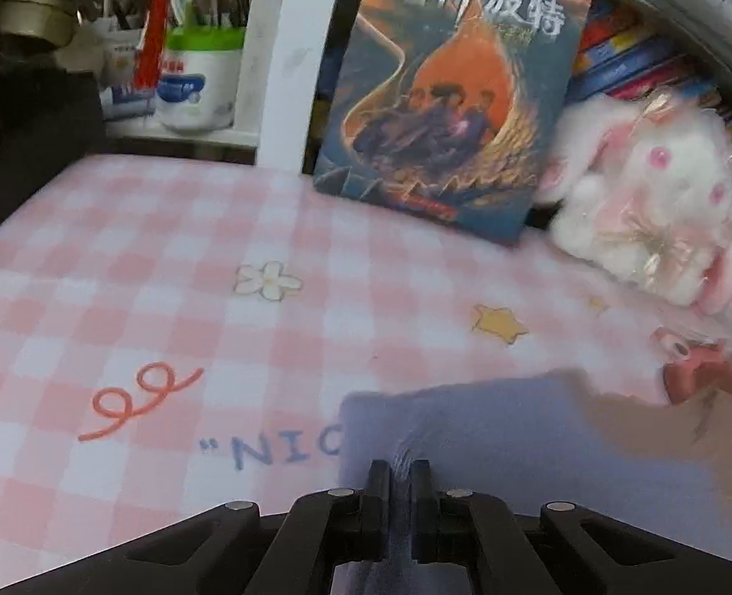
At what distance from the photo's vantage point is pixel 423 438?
0.187 metres

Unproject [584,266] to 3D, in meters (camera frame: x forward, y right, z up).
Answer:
(0.373, 0.188, 0.031)

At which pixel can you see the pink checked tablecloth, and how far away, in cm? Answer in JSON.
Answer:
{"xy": [121, 304], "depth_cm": 22.7}

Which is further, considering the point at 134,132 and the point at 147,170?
the point at 134,132

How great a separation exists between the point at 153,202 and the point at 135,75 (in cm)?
15.1

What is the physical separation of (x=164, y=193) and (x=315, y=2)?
0.184m

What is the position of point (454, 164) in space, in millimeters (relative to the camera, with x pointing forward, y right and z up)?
(337, 65, 101)

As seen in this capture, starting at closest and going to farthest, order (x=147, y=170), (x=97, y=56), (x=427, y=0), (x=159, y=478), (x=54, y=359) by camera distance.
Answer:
1. (x=159, y=478)
2. (x=54, y=359)
3. (x=427, y=0)
4. (x=147, y=170)
5. (x=97, y=56)

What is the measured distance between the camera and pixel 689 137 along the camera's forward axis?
297 millimetres

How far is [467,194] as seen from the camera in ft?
1.127

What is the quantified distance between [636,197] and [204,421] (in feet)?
1.149

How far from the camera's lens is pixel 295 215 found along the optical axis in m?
0.332

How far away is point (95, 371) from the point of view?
190 mm

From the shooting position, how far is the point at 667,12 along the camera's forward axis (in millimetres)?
314

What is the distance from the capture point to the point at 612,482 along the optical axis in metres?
0.181

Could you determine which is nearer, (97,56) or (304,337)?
(304,337)

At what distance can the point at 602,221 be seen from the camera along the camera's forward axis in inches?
13.68

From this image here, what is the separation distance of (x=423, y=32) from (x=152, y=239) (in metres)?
0.239
